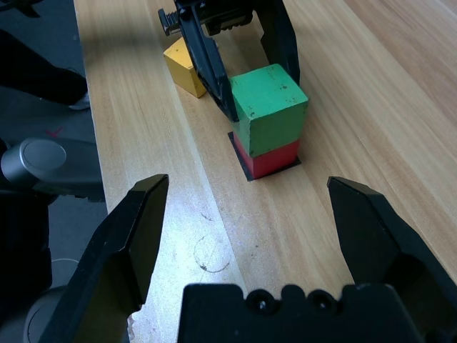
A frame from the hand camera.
(1) Would a 6 centimetres slot accommodate the green block at (270, 103) widthwise?
Solution: yes
